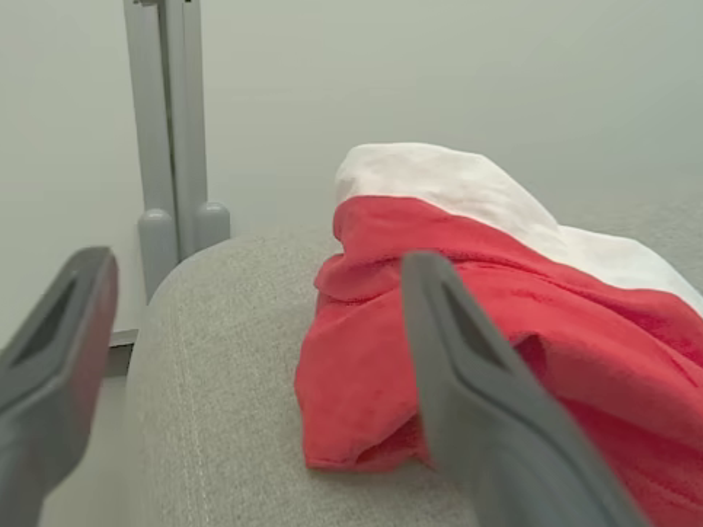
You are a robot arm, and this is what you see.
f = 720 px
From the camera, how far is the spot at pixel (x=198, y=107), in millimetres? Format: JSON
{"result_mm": 752}
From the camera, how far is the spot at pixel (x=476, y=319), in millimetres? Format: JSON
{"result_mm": 94}
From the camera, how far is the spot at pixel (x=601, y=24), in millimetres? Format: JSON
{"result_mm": 874}
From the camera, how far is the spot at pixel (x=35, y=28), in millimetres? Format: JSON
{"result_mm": 655}
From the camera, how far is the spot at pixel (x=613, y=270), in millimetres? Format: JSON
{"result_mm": 294}
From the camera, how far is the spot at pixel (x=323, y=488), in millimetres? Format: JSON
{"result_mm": 304}
